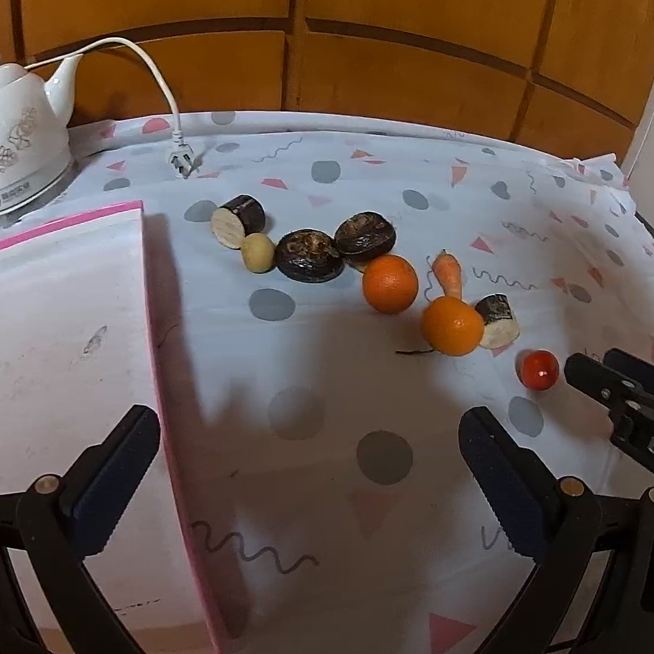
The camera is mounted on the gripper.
Q: How far does the red tomato @ column 537, row 367 lie from the point of view of this shot? [cm] Just the number.
A: 20.3
Q: What width must the gripper clear to close on the orange @ column 391, row 280? [cm] Just the number.
A: 3.7
Q: What's the distance to the pink-edged box @ column 40, row 349 from the camera position? [cm] Just the number.
A: 19.1
